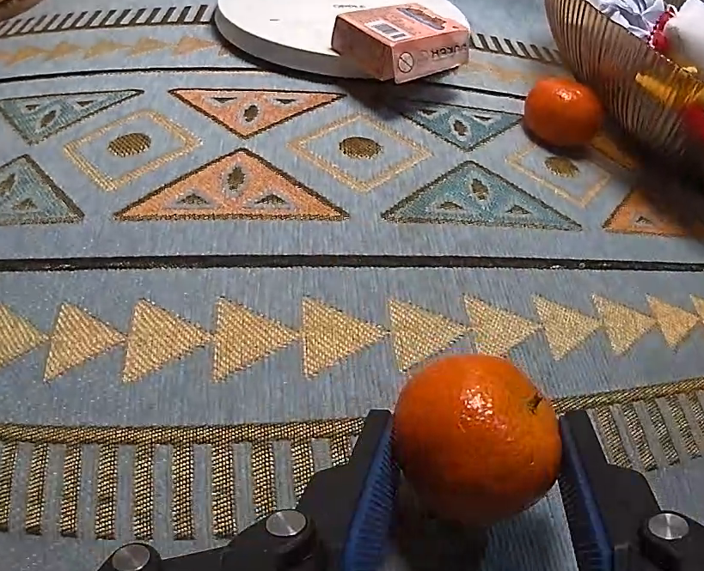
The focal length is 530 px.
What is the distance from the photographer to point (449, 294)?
0.176m

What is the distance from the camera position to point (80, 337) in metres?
0.146

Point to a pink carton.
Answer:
(400, 43)

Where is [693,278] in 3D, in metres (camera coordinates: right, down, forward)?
(0.151, -0.003, 0.201)

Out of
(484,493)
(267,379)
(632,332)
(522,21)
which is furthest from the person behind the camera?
(522,21)

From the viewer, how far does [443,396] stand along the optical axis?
0.337ft

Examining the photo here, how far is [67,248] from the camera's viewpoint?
0.166 meters

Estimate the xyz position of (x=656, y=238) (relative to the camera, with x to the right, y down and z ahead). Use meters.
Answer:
(0.140, -0.023, 0.216)

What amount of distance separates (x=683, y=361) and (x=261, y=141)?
19.2cm

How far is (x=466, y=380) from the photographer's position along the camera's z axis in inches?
4.07

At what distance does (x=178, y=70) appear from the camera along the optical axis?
0.805 ft

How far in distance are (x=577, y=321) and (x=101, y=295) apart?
162 mm

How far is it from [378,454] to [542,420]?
3.4cm

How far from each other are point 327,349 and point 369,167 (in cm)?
8.9

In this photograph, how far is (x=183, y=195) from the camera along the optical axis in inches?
7.44

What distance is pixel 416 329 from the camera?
164mm

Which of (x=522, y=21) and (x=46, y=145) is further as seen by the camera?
(x=522, y=21)

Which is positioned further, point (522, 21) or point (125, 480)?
point (522, 21)
